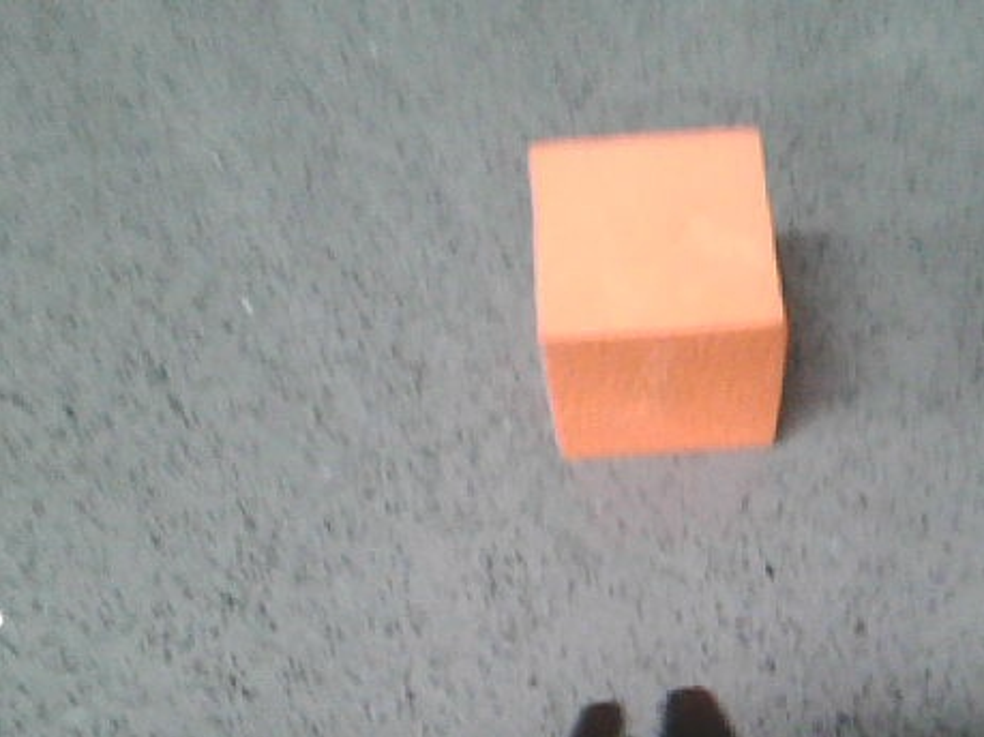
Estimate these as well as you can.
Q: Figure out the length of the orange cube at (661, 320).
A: Approx. 8.2 centimeters.
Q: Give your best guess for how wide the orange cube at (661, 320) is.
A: Approx. 5.7 centimeters.
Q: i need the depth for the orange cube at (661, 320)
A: Approx. 24.1 centimeters.
